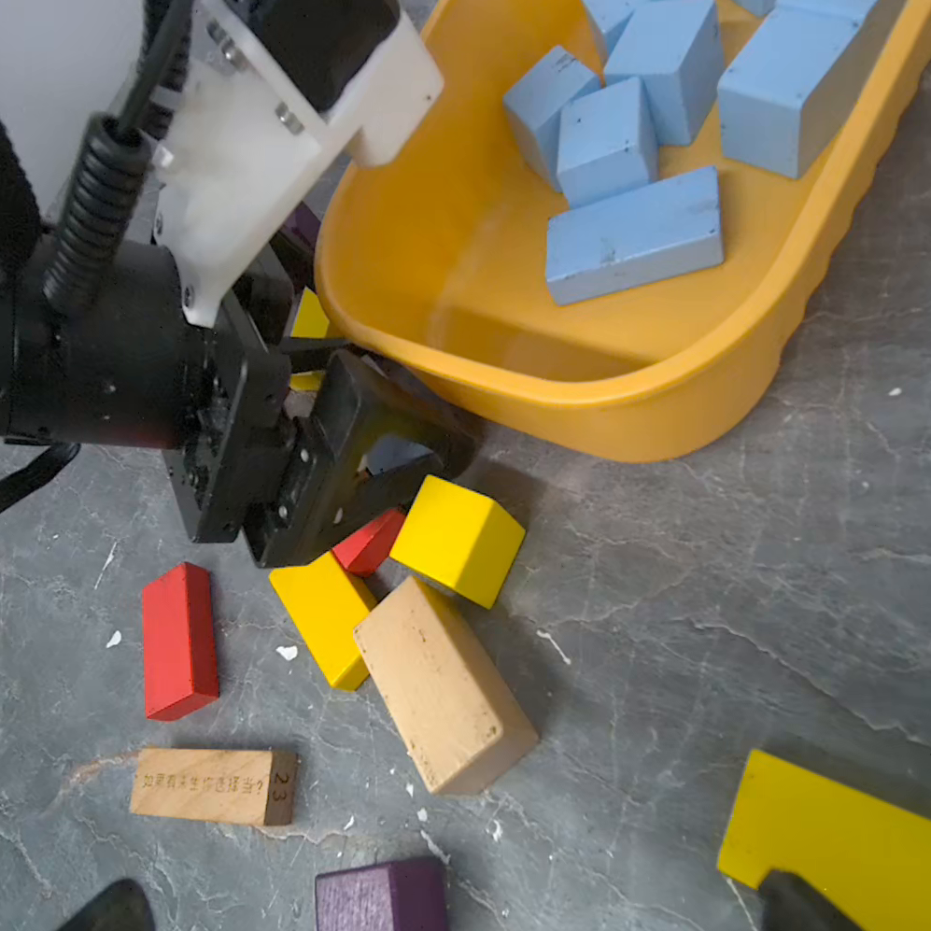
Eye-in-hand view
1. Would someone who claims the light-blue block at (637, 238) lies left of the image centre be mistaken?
Yes
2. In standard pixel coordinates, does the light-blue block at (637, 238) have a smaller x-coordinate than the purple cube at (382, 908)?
No
